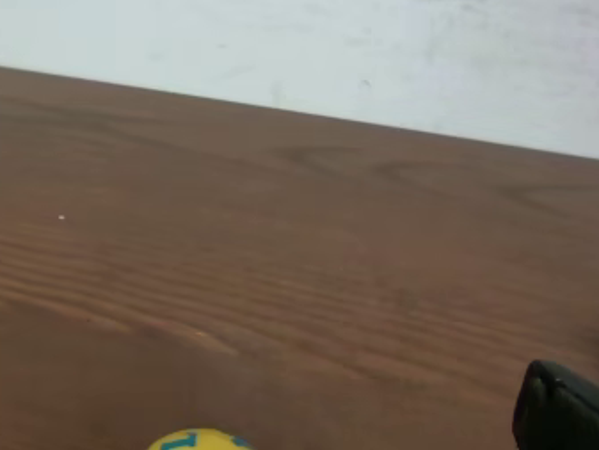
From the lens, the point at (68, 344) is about 31.0 centimetres away.
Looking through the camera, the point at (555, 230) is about 49.2 centimetres away.
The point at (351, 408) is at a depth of 31.1 centimetres.
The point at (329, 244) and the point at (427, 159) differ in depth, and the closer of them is the point at (329, 244).
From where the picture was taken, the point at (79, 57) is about 60.2 centimetres away.
